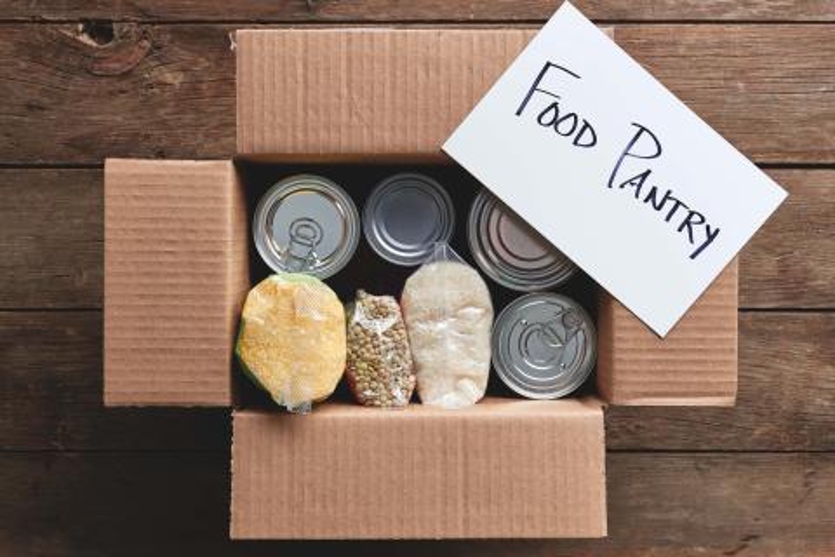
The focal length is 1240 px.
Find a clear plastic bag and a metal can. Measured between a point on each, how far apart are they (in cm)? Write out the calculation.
Clear plastic bag: pixel (449, 329), depth ≈ 88.8 cm
Metal can: pixel (514, 248), depth ≈ 89.3 cm
Offset in the image plane ≈ 7.5 cm
Depth offset = 89.3 - 88.8 = 0.5 cm
Straight-line distance = sqrt(offset in the image plane^2 + depth offset^2) = sqrt(7.5^2 + 0.5^2) = 7.5 cm
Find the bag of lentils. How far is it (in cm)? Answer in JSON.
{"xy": [378, 352], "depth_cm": 87.5}
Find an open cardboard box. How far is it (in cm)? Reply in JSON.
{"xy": [340, 436], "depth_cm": 85.7}
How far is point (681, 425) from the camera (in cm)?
105.1
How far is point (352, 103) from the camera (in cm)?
85.5
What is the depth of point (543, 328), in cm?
90.6
